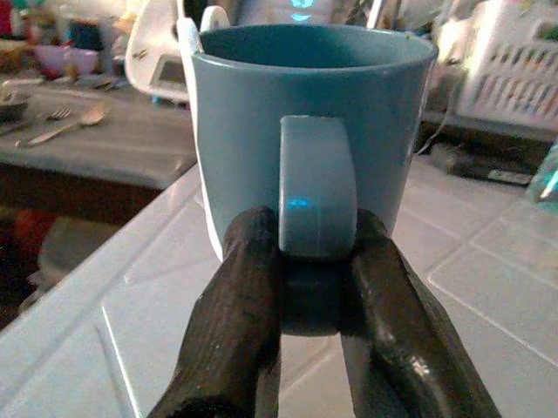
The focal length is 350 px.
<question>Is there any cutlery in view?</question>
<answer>Yes, there is cutlery on the surface at the left.</answer>
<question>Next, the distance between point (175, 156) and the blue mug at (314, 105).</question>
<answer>roughly 393 millimeters</answer>
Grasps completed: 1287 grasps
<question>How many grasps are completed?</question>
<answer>1287 grasps are completed.</answer>
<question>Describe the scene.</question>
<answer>A blue mug fills the middle of the view, with its handle facing the camera and dark gripper fingers in front of it. Below is a pale surface with lines like tile joints. In the blurry background are a counter with cutlery on the left and a white slotted plastic item on the right.</answer>
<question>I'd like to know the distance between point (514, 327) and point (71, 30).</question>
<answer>About 1168 millimeters, straight-line.</answer>
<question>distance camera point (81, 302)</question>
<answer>Point (81, 302) sits about 189 millimeters away.</answer>
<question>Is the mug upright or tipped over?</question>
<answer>The mug is upright.</answer>
